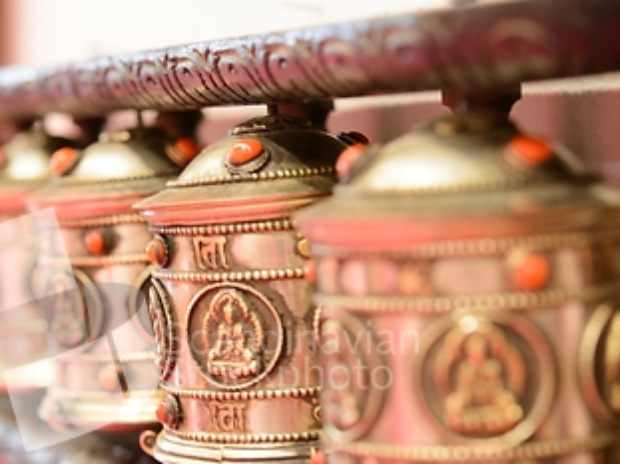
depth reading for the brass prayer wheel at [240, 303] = 23 inches
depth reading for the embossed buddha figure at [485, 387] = 19 inches
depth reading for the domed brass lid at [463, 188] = 19 inches
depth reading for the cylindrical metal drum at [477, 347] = 19 inches
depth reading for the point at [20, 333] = 31 inches
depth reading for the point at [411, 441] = 20 inches
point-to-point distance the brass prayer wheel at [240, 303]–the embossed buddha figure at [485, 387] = 5 inches
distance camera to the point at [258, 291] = 23 inches
